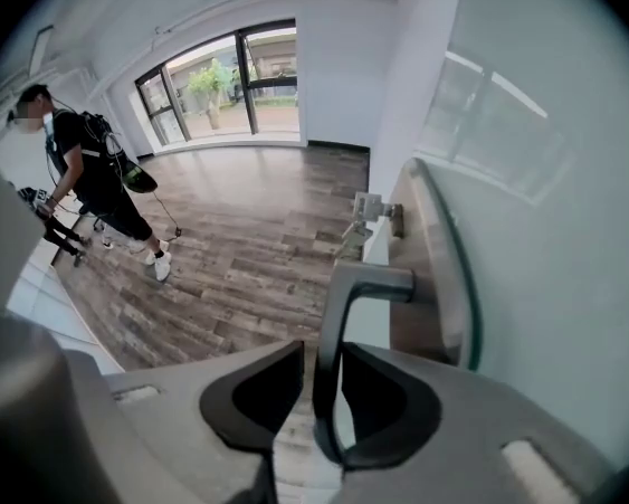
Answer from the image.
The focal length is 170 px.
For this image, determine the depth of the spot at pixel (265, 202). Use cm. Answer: About 168 cm.
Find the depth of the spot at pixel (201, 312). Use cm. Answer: About 109 cm.
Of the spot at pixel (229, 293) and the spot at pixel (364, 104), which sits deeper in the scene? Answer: The spot at pixel (364, 104).
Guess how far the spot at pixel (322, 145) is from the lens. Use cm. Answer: About 234 cm.
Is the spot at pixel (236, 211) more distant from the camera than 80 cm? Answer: Yes.
